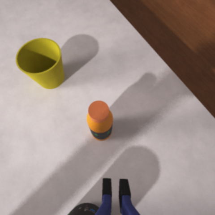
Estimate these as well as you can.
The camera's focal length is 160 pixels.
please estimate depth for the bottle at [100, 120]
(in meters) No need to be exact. 0.22 m.
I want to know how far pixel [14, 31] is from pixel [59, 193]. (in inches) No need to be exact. 18 in.
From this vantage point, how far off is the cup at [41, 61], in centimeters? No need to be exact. 37 cm.
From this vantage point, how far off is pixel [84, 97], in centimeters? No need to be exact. 37 cm.
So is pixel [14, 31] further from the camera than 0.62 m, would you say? No.
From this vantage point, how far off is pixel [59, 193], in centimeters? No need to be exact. 29 cm.
